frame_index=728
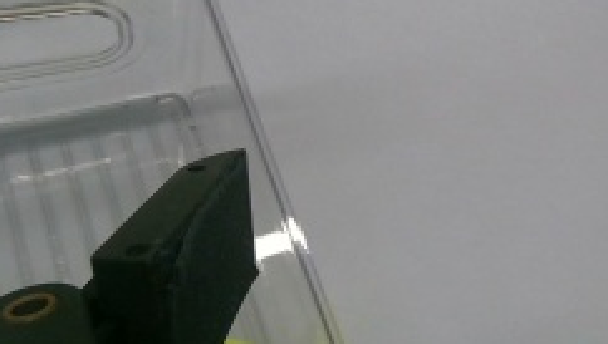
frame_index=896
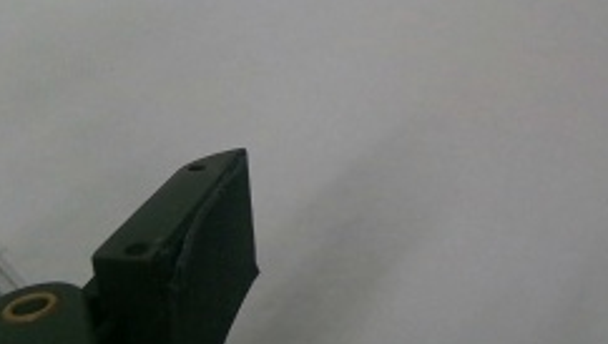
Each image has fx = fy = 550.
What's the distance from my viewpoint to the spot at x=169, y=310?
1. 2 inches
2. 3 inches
2
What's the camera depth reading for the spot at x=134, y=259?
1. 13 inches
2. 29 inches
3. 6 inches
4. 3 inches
4
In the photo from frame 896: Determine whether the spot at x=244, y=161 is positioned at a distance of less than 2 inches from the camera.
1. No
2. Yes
1
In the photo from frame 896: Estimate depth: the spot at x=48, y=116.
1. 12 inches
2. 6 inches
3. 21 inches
2
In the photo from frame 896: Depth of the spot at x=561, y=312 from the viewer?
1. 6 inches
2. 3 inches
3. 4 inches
1
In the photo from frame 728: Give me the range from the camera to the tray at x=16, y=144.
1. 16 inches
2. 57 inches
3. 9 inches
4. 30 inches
3
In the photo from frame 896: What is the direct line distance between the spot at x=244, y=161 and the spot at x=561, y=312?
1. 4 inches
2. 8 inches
1
